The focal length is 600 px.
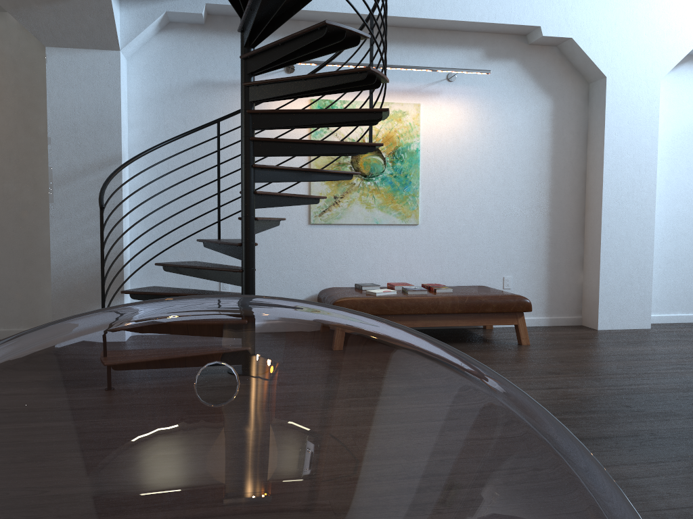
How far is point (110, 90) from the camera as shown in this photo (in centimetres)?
517

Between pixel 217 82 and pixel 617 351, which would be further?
pixel 217 82

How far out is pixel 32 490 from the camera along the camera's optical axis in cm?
45

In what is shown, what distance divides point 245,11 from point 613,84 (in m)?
3.97

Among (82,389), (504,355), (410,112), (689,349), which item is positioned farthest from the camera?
(410,112)

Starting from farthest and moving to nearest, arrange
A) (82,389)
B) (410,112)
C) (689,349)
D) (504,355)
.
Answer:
(410,112)
(689,349)
(504,355)
(82,389)

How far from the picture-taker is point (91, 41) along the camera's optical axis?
5.07 m

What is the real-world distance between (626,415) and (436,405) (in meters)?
3.34

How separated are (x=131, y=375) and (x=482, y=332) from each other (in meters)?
5.65

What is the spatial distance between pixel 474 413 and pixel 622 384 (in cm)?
403

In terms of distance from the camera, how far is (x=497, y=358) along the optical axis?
4807 millimetres

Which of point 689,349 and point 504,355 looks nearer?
point 504,355

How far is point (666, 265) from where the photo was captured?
258 inches

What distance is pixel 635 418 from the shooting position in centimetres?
335

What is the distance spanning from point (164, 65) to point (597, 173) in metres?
4.37

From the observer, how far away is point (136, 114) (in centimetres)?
550

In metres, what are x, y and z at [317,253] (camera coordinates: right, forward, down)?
(-0.29, 5.87, -0.06)

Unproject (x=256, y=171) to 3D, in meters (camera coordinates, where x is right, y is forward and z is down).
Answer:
(-0.64, 4.28, -0.62)

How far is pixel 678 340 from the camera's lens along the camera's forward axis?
558 centimetres

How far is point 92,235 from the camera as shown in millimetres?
5220

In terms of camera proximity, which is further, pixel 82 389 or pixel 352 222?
pixel 352 222

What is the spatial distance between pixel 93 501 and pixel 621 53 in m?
6.62

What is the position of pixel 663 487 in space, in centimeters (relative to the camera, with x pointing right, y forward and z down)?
(131, 248, 94)
